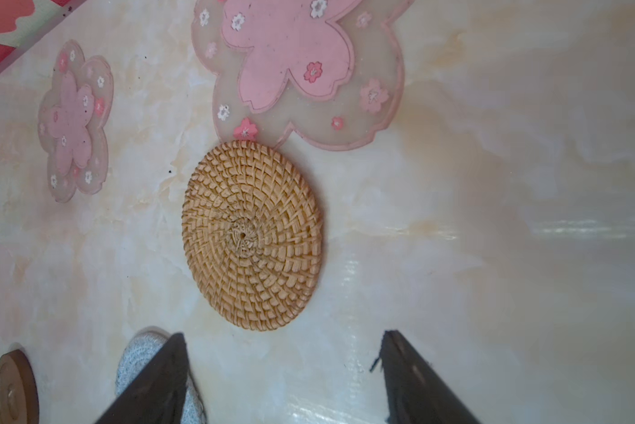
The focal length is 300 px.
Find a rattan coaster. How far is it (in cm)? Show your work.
Location: (250, 209)
Endpoints: (252, 142), (252, 329)
Size in pixels = 329 - 142 = 187 px
Physical size ~ 10.5 cm
Distance = focal length * physical size / size in pixels = 300 * 10.5 / 187 = 16.8 cm
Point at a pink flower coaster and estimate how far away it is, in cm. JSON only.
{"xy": [76, 102], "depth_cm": 30.4}
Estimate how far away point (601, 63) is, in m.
0.11
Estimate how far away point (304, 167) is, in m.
0.17
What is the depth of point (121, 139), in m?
0.27
